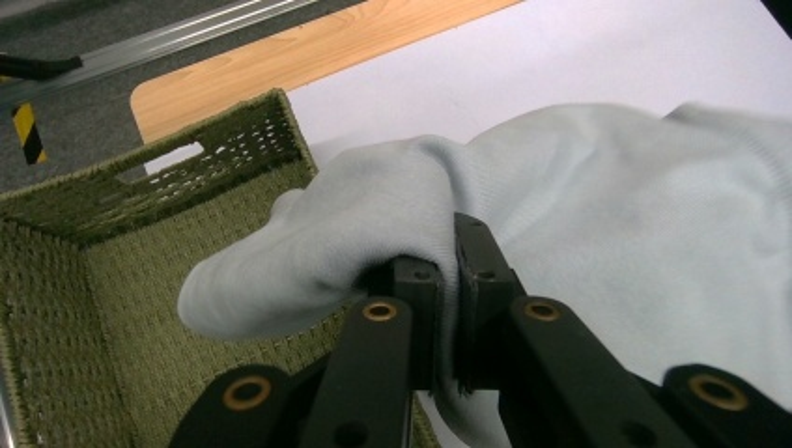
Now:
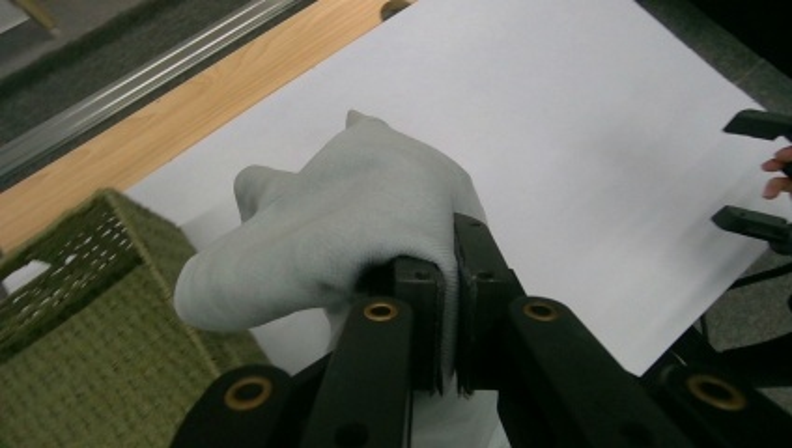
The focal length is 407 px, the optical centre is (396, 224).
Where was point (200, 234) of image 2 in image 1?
[323, 158]
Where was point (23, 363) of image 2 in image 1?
[150, 235]
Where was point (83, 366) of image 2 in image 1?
[200, 252]
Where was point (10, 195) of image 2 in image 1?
[155, 84]
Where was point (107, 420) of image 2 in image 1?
hidden
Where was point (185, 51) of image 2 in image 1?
out of view
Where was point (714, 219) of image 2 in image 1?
out of view
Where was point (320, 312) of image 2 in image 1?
hidden
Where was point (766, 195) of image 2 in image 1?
out of view
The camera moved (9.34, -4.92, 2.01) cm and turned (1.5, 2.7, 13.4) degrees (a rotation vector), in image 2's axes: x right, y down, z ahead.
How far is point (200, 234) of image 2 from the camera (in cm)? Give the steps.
Same point in image 1: (323, 158)
Lens distortion: small
Corrected for the turn = (323, 158) rotated by (-1.5, -2.7, -13.4) degrees = (291, 189)
Parallax in x = 291 - 200 = 91 px
Pixels from centre = 291 - 396 = -105 px
Depth = (focal length * move right - pixels from centre * move ahead) / parallax = (407 * 9.34 - (-105) * 2.01) / 91 = (3801.38 - (-211.05)) / 91 = 4012.43 / 91 = 44.1 cm
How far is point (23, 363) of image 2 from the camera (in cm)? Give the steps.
Same point in image 1: (150, 235)
Lens distortion: small
Corrected for the turn = (150, 235) rotated by (-1.5, -2.7, -13.4) degrees = (133, 307)
Parallax in x = 133 - 23 = 110 px
Pixels from centre = 133 - 396 = -263 px
Depth = (focal length * move right - pixels from centre * move ahead) / parallax = (407 * 9.34 - (-263) * 2.01) / 110 = (3801.38 - (-528.63)) / 110 = 4330.01 / 110 = 39.4 cm
